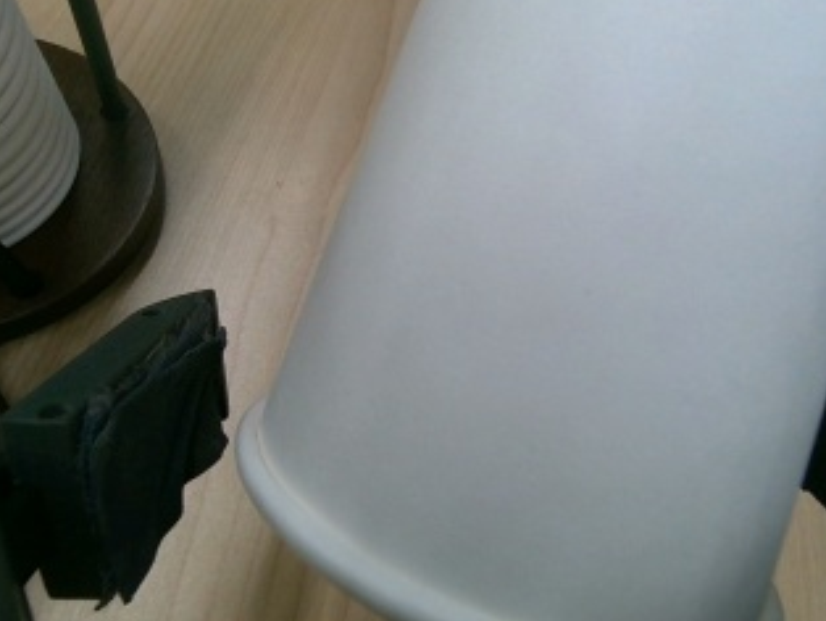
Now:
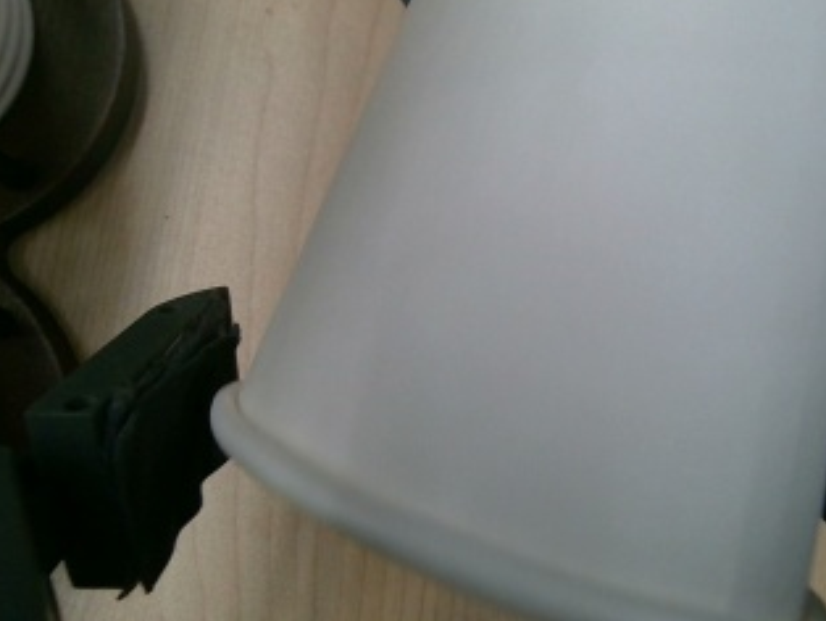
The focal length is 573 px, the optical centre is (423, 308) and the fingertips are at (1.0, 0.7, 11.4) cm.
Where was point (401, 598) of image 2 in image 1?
out of view
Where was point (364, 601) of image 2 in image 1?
out of view
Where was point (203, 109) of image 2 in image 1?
[207, 252]
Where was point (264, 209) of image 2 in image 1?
[247, 344]
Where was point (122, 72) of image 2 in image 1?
[144, 213]
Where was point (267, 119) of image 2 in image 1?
[262, 267]
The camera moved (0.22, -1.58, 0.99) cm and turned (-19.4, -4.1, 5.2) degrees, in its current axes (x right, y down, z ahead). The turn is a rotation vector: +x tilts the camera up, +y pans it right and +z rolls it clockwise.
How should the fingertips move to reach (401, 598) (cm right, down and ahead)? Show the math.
In image 1: out of view, so can't triangulate
Depth ≈ 15.3 cm
Right of the camera = (x - centre x) · depth / focal length = (401 - 423) · 15.3 / 573 = -0.6 cm
Down from the camera = (y - centre y) · depth / focal length = (598 - 308) · 15.3 / 573 = 7.7 cm
Offset = (right, down, depth) - fingertips = (-0.6, 7.7, 15.3) - (1.0, 0.7, 11.4) = (-1.6, 7.0, 3.9) cm
Would the fingertips close on that exact spot? no
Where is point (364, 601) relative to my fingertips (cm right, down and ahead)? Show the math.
In image 1: out of view, so can't triangulate
Depth ≈ 15.2 cm
Right of the camera = (x - centre x) · depth / focal length = (364 - 423) · 15.2 / 573 = -1.6 cm
Down from the camera = (y - centre y) · depth / focal length = (601 - 308) · 15.2 / 573 = 7.8 cm
Offset = (right, down, depth) - fingertips = (-1.6, 7.8, 15.2) - (1.0, 0.7, 11.4) = (-2.6, 7.1, 3.8) cm
Would the fingertips close on that exact spot? no
